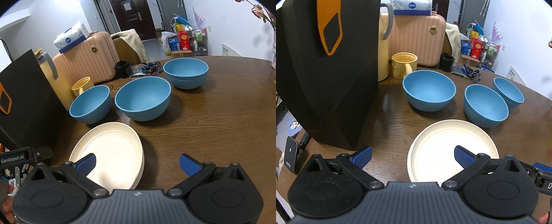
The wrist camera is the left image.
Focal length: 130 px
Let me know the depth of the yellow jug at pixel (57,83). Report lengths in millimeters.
410 millimeters
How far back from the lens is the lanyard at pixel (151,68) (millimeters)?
506 millimeters
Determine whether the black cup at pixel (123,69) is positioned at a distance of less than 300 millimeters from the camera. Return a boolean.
False
